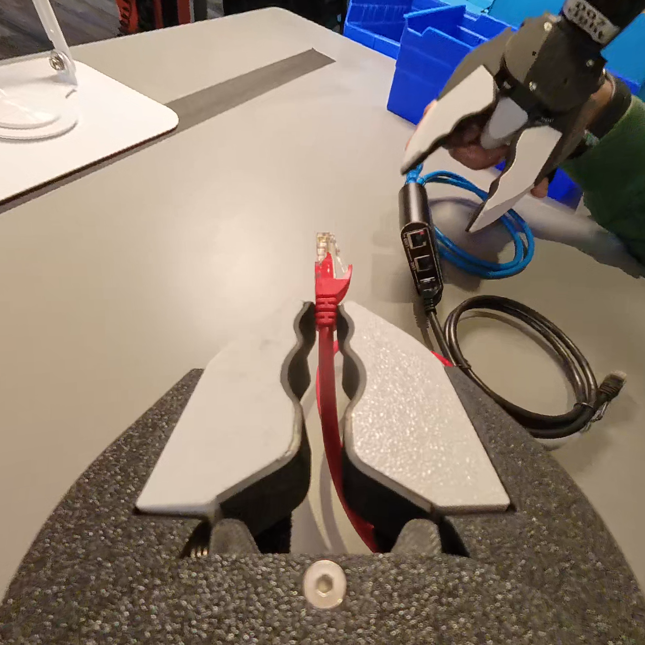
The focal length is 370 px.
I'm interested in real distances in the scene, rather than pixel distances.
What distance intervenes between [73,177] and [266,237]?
16.0 centimetres

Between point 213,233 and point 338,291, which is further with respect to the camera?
point 213,233

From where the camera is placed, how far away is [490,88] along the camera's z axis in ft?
0.922

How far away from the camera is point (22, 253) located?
0.813ft

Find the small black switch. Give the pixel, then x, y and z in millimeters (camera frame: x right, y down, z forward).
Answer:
[420, 248], at (68, -51, 256)

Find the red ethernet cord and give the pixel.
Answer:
[327,370]

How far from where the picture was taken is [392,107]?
52.0 cm

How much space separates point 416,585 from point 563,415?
24.2cm

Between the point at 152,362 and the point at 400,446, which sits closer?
the point at 400,446

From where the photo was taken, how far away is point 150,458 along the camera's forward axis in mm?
71

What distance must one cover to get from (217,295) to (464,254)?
22.2 cm

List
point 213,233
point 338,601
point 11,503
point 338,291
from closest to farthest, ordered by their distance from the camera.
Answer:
point 338,601 < point 338,291 < point 11,503 < point 213,233

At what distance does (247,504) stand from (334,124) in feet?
1.595

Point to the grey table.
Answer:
(125, 324)

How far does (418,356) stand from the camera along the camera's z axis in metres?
0.098

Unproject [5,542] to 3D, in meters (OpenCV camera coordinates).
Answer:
(-0.135, 0.094, 0.156)

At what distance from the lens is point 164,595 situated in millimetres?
47

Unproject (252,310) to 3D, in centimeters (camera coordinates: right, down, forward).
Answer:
(-4.9, -0.9, 26.0)

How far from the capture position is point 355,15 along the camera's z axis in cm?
69.1

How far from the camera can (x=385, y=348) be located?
0.332 feet

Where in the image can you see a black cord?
(552, 370)
